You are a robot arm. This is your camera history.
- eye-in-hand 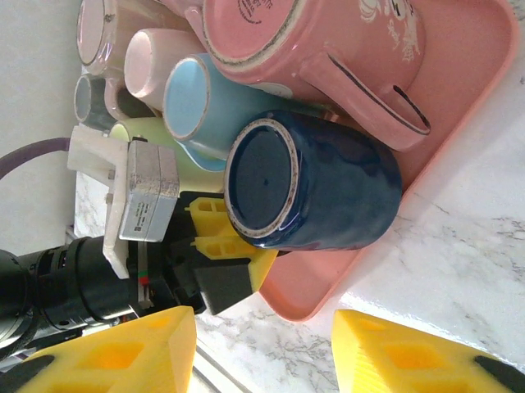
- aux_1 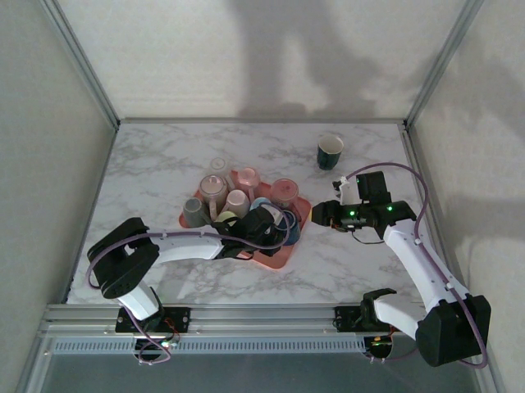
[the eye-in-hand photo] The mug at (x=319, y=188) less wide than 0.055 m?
no

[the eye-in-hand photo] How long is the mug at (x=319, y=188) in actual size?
It's 0.112 m long.

